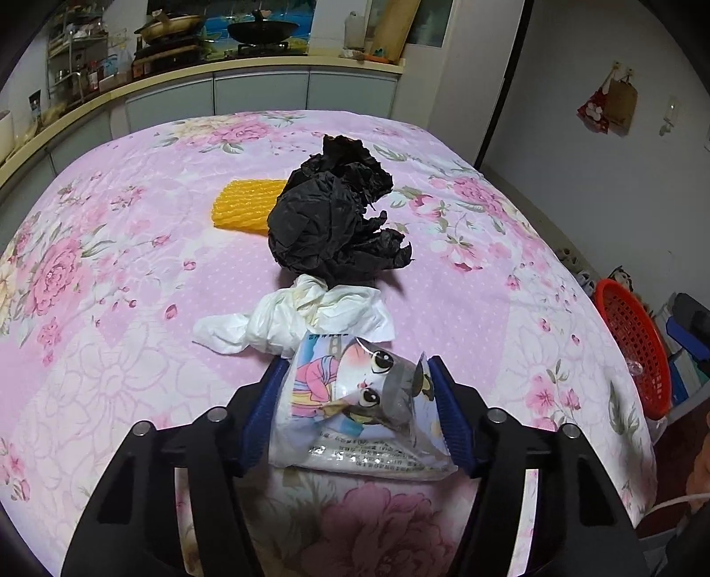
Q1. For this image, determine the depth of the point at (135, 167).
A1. Somewhere near 0.213 meters.

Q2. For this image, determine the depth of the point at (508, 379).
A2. Somewhere near 0.128 meters.

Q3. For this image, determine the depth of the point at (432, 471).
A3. Somewhere near 0.084 meters.

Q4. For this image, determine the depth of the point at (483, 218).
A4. Somewhere near 0.219 meters.

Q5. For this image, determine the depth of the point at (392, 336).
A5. Somewhere near 0.135 meters.

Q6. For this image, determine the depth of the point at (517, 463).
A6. Somewhere near 0.051 meters.

